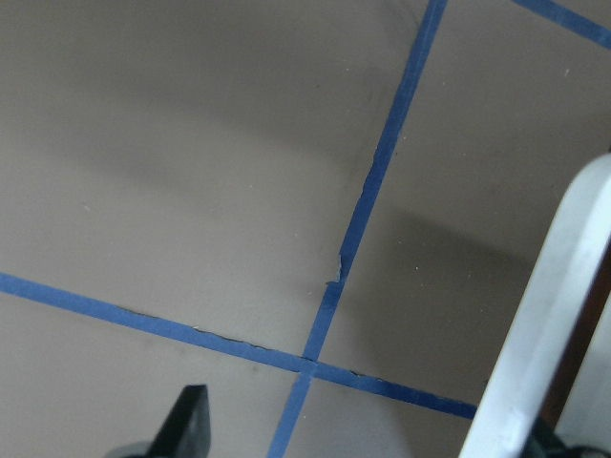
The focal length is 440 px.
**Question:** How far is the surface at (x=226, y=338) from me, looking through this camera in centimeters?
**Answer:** 25.2

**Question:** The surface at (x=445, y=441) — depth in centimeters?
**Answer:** 28.3

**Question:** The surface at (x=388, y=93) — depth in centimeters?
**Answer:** 24.3

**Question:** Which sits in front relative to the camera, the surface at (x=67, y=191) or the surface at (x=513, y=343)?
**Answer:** surface at (x=513, y=343)

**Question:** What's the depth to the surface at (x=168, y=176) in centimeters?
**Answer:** 23.3

